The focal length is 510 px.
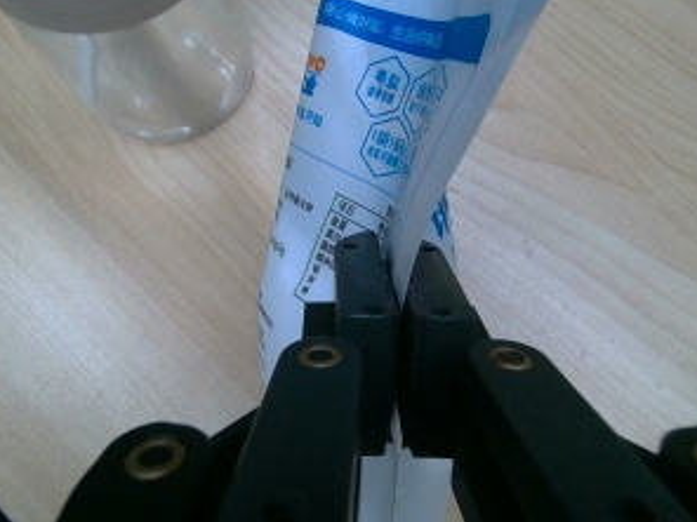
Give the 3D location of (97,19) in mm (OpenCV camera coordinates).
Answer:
(-71, -68, 142)

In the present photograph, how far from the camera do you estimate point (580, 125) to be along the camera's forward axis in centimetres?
23.3

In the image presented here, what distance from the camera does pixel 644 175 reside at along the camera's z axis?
0.229 meters

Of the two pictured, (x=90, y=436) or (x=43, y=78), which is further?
(x=43, y=78)

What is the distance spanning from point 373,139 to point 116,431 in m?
0.158

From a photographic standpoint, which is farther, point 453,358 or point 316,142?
point 316,142

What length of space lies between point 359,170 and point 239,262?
117mm

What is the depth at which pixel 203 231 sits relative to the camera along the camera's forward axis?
0.698ft

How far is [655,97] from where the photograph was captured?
238 mm

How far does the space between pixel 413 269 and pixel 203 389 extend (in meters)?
0.133

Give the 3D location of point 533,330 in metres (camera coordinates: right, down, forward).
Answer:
(0.076, 0.028, 0.211)

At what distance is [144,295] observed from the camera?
206 millimetres

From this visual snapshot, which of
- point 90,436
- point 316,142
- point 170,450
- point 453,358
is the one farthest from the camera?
point 90,436

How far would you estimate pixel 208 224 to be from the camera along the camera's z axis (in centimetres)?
21.4

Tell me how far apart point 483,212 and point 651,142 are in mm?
87

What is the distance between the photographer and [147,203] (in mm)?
214

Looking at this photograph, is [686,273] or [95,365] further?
[686,273]

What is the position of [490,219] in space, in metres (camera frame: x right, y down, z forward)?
(0.061, -0.018, 0.221)

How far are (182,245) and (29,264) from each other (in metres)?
0.062

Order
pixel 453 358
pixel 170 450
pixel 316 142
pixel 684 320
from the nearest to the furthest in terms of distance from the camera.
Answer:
pixel 170 450, pixel 453 358, pixel 316 142, pixel 684 320

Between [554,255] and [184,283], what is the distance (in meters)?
0.155

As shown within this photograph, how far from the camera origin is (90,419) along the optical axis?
194 mm

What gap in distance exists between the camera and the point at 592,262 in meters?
0.219
